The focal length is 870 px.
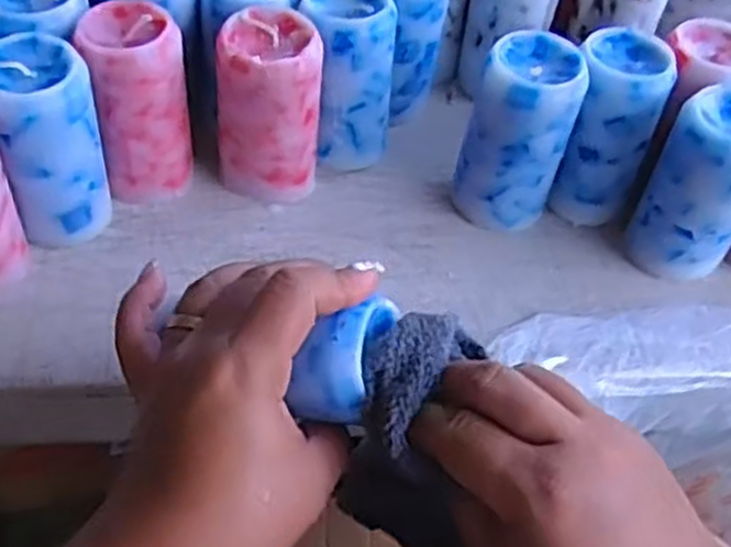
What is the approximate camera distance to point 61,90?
0.375 m

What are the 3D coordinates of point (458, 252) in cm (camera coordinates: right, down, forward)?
(5.0, -1.1, 46.7)

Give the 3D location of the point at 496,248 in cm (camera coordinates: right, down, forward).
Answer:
(7.0, -1.3, 47.2)

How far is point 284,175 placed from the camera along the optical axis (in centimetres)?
45.9

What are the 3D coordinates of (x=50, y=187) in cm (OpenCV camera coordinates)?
(-14.9, -4.1, 40.6)

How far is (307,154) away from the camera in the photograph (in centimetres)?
45.6

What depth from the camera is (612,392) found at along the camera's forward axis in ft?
1.407

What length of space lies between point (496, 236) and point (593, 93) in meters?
0.091

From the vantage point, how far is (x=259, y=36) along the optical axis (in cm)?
42.2

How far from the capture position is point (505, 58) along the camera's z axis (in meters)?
0.425

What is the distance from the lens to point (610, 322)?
0.442m

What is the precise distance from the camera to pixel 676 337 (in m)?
0.442

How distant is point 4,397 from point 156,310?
10.6cm

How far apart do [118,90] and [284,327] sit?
18.4 cm

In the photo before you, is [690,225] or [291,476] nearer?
[291,476]

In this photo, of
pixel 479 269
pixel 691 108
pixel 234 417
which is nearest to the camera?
pixel 234 417

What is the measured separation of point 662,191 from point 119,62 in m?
0.270

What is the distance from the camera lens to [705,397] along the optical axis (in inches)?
17.65

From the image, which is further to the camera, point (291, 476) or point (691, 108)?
point (691, 108)

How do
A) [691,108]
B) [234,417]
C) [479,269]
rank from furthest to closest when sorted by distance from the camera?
[479,269], [691,108], [234,417]

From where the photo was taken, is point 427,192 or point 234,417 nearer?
point 234,417

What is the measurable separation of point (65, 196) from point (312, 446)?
0.191m

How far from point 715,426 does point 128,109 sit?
0.342 m
